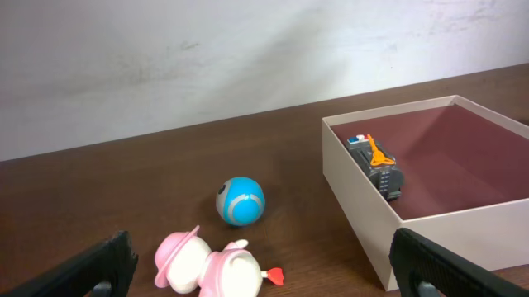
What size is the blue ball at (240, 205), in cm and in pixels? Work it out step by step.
Actual size ≈ 5.5 cm
Edge pixels: (240, 177), (240, 225)
Apparent size = 225 − 177 = 48 px
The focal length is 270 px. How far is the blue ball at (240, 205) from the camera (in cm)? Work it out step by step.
Distance = focal length × actual size ÷ apparent size = 270 × 5.5 ÷ 48 = 30.9 cm
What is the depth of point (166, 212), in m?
0.376
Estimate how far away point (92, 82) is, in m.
0.545
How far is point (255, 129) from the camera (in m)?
0.564
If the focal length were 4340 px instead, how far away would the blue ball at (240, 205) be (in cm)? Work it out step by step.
Distance = focal length × actual size ÷ apparent size = 4340 × 5.5 ÷ 48 = 497.3 cm
